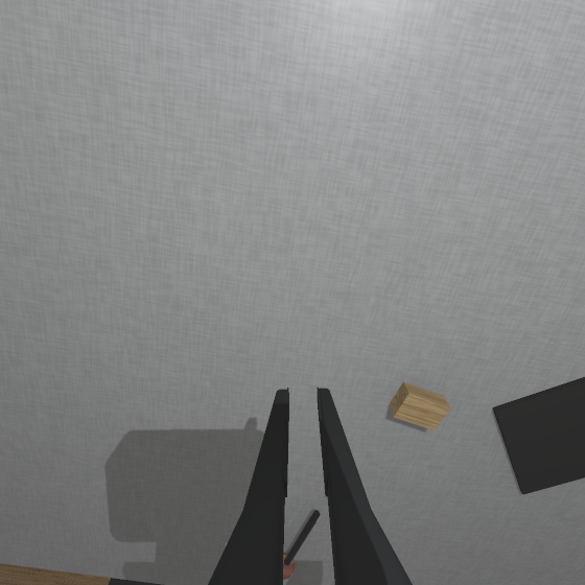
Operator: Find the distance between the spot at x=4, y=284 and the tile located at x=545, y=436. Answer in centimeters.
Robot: About 40.1 cm apart.
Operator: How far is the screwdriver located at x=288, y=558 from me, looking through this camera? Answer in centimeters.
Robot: Maybe 29.6 cm.
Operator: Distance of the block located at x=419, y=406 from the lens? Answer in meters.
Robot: About 0.225 m from the camera.
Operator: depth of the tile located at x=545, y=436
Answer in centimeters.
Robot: Around 24.4 cm.
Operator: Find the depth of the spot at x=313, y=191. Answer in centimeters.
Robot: Roughly 18.5 cm.
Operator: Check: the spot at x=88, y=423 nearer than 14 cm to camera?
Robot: No.
